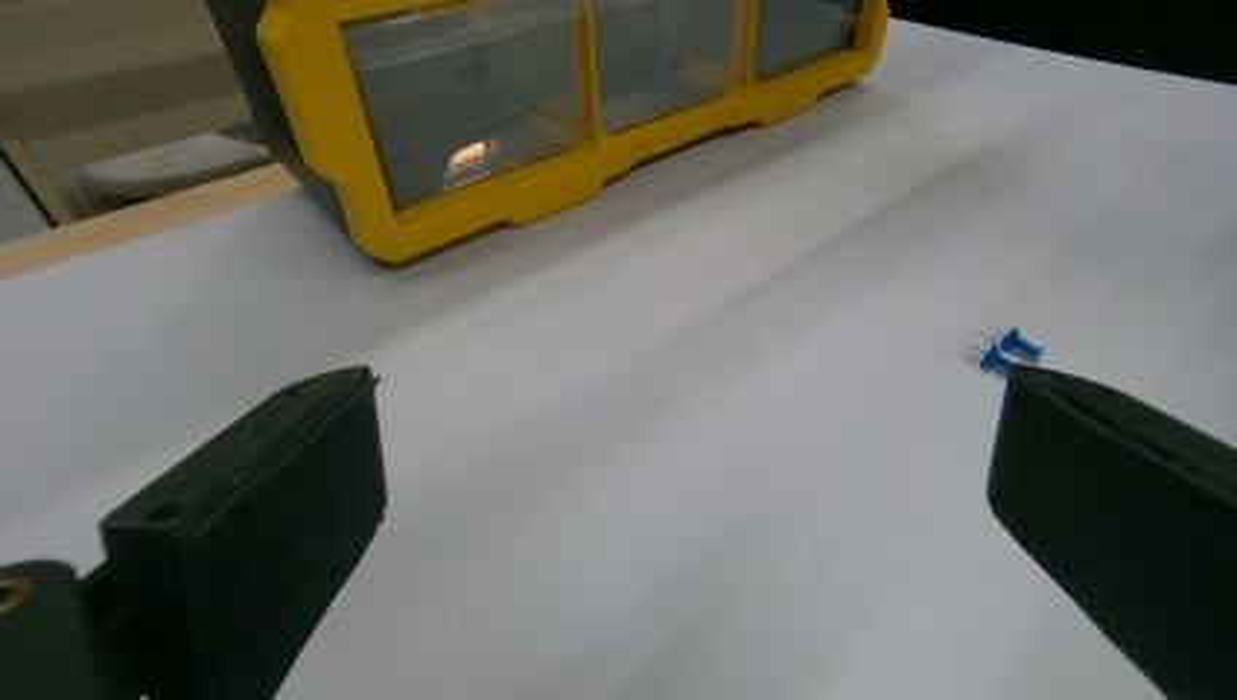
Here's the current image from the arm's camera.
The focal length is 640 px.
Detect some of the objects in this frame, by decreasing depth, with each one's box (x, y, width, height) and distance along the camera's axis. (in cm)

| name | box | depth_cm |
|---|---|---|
| yellow storage organizer box | [207, 0, 683, 262] | 28.1 |
| blue push pin | [986, 324, 58, 38] | 24.2 |
| blue push pin | [966, 341, 46, 35] | 23.8 |

